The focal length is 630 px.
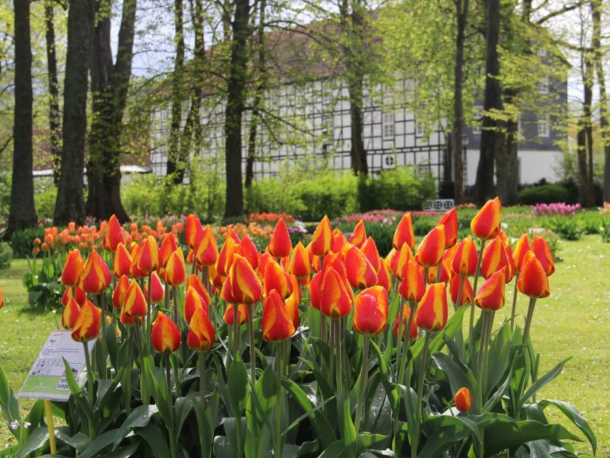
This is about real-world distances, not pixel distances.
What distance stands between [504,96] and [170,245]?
18.8 meters

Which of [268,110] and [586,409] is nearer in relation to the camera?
[586,409]

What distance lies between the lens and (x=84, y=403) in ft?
6.65

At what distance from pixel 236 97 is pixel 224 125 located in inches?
37.5

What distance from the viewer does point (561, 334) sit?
18.1 feet

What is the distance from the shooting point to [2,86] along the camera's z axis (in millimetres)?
32579

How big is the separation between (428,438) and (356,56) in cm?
1498

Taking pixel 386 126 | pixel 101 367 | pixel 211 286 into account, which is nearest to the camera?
pixel 101 367

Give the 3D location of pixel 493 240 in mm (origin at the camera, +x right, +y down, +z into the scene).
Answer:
(641, 40, 2152)

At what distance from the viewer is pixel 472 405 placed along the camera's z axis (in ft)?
6.53

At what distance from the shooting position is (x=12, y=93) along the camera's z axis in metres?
29.9

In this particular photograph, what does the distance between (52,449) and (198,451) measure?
0.47 m

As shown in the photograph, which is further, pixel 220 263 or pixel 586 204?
pixel 586 204

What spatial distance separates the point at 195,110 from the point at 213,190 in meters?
4.14

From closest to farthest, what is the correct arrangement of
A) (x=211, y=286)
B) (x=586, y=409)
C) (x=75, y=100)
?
1. (x=211, y=286)
2. (x=586, y=409)
3. (x=75, y=100)

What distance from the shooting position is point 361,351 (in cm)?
217

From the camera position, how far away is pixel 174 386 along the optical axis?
2.27 meters

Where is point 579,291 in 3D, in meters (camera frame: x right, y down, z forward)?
(3.26, 0.74, 7.53)

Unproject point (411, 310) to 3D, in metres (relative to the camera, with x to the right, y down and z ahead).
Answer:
(0.31, 0.24, 1.86)

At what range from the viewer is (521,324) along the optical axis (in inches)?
254

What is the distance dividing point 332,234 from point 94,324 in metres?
0.98

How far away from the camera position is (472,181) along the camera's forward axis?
116ft
